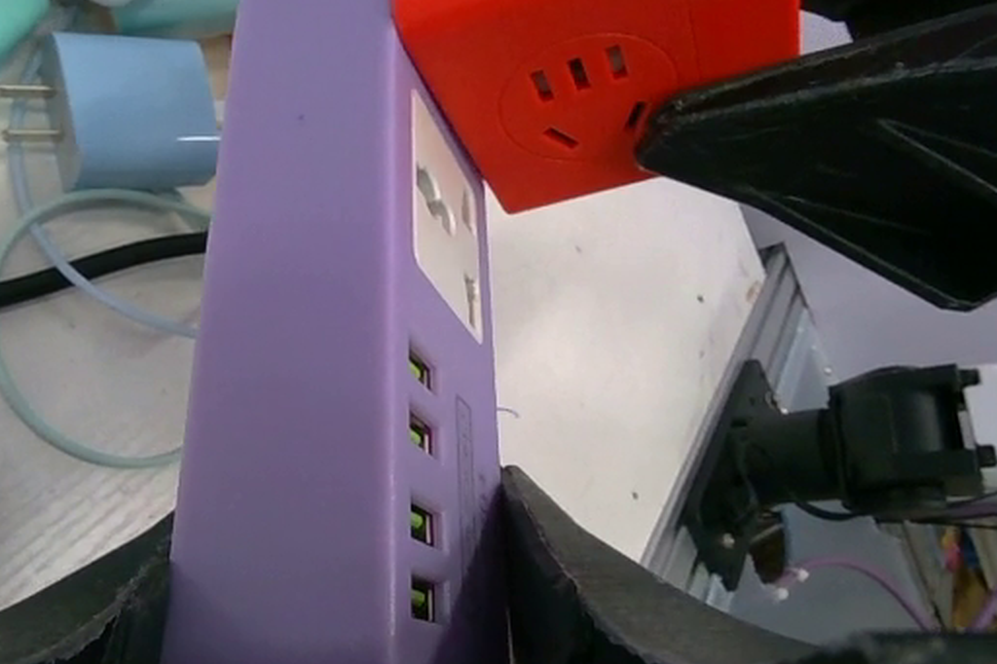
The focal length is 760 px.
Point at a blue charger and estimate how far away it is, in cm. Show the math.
Pixel: (133, 111)
Opposite edges: (109, 36), (109, 187)
Size in the image = 187 - 36 = 151 px
Physical size ≈ 4.2 cm
Distance = focal length · physical size / size in the image = 760 · 4.2 / 151 = 21.1 cm
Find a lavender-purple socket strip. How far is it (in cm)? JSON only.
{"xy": [326, 367], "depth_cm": 10.2}
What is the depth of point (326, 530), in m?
0.093
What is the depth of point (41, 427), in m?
0.204
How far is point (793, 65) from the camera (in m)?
0.125
